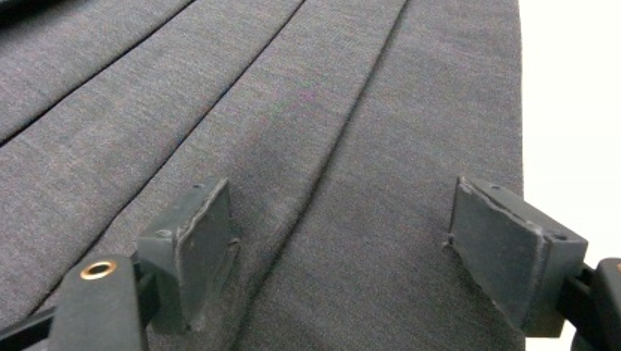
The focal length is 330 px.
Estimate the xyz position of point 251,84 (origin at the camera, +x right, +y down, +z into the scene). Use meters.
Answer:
(-0.025, -0.038, 0.137)

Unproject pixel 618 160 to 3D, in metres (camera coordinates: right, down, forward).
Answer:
(0.109, -0.005, 0.114)

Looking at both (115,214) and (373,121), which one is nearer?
(115,214)

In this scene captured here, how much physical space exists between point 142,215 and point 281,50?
9.4 centimetres

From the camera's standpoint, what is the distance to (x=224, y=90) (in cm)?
13.7

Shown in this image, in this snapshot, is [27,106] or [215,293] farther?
[27,106]

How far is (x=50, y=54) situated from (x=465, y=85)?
188 mm

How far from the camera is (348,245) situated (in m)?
0.101

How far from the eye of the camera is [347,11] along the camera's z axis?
0.160 metres

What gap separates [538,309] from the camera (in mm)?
63

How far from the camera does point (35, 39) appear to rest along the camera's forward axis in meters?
0.158

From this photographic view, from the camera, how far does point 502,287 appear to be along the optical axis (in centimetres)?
6.9

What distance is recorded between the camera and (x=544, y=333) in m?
0.064

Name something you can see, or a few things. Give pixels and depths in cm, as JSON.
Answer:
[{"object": "pleats", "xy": [294, 145], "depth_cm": 11.9}]

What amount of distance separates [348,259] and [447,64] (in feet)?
0.311

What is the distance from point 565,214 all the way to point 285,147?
0.314 ft

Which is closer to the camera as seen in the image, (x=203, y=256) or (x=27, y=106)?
(x=203, y=256)

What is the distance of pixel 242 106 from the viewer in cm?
13.0
